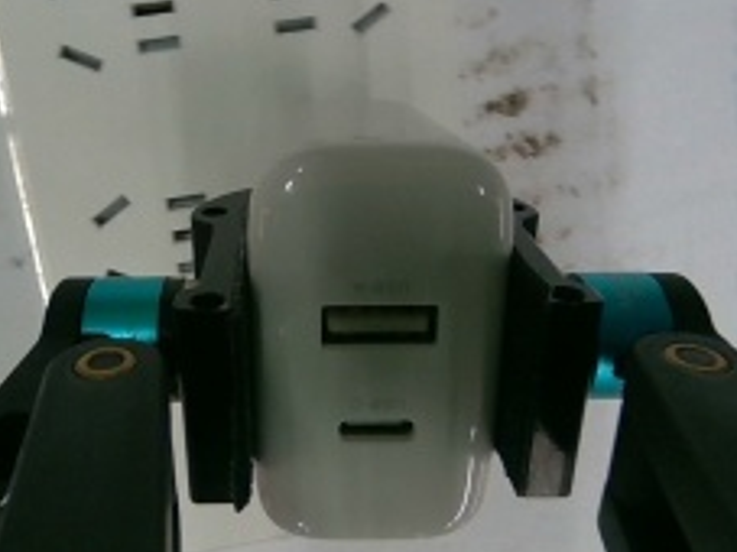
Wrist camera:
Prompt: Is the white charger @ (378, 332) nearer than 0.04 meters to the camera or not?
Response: No.

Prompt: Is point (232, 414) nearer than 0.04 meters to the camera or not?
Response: No.

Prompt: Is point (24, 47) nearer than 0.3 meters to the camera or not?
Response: Yes.

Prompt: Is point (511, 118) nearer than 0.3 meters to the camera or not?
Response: Yes.

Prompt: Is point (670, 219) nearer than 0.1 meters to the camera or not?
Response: No.

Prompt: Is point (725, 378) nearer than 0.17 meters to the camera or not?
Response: Yes.

